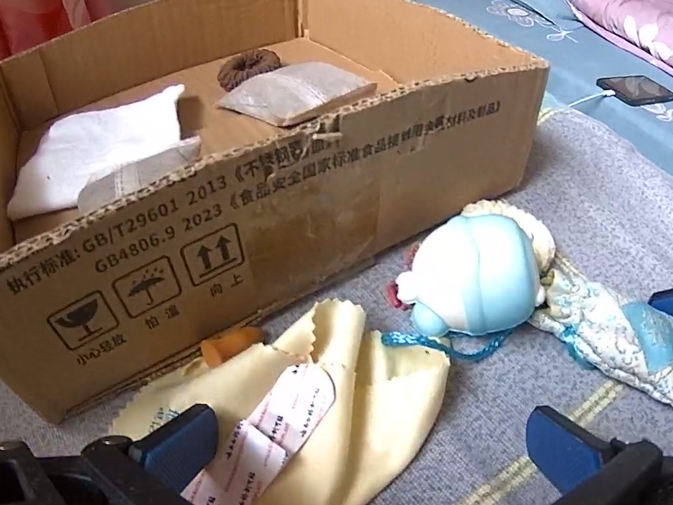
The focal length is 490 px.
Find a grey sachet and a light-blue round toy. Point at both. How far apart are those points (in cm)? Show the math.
Grey sachet: at (295, 93), depth ≈ 23.7 cm
Light-blue round toy: at (470, 274), depth ≈ 16.8 cm
Difference in the image plane ≈ 12.4 cm
Depth difference = 23.7 − 16.8 = 6.9 cm
Straight-line distance = √(difference in the image plane² + depth difference²) = √(12.4² + 6.9²) = 14.2 cm
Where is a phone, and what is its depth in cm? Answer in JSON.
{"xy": [636, 90], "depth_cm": 65.5}
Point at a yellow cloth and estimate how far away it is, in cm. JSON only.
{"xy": [353, 416], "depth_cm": 16.3}
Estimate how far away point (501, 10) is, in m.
0.878
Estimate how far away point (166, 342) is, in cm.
16.7
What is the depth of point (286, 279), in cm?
18.7
